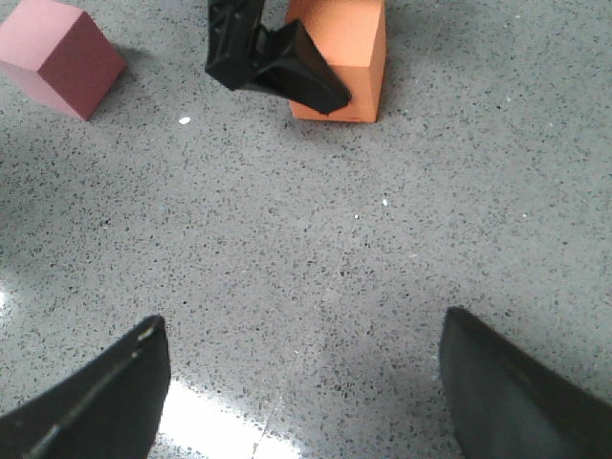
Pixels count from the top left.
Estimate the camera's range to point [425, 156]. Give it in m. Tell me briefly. The camera sees point [425, 156] at a depth of 0.32 m.
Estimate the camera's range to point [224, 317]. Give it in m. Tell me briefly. The camera sees point [224, 317] at a depth of 0.29 m.
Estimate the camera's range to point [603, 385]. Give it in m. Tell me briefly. The camera sees point [603, 385] at a depth of 0.25 m.
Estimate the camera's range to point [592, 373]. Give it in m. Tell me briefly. The camera sees point [592, 373] at a depth of 0.25 m.
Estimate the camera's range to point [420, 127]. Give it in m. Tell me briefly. The camera sees point [420, 127] at a depth of 0.32 m.
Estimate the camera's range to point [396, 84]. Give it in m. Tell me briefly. The camera sees point [396, 84] at a depth of 0.34 m.
